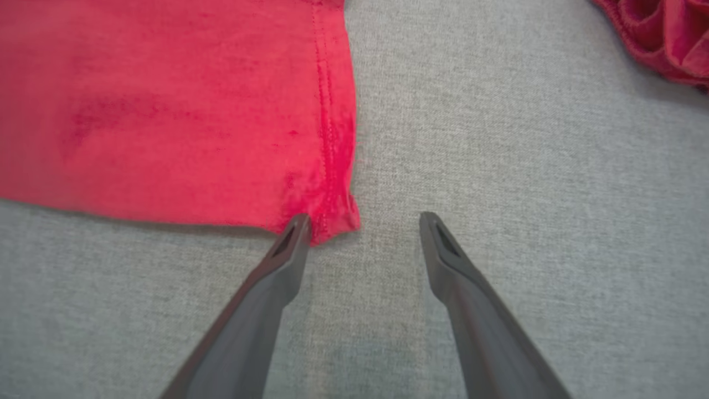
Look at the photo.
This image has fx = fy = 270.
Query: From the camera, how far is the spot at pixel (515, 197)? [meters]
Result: 0.119m
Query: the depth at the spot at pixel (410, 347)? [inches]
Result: 4.1in
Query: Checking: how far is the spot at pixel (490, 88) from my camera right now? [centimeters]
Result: 13.6cm
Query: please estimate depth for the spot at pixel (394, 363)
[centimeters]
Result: 10.2cm
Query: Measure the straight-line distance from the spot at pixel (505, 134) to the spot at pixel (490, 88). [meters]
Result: 0.027m
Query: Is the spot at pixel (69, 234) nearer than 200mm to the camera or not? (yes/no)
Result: yes
